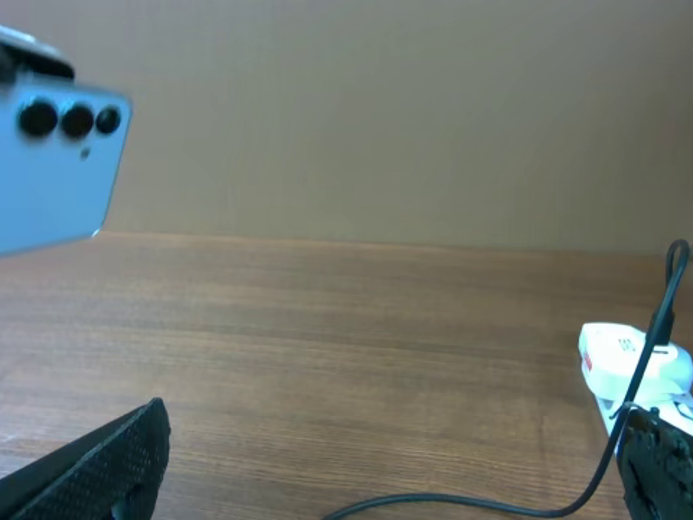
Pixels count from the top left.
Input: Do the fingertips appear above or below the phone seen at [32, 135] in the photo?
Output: below
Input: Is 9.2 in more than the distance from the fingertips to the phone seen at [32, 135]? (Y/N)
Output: Y
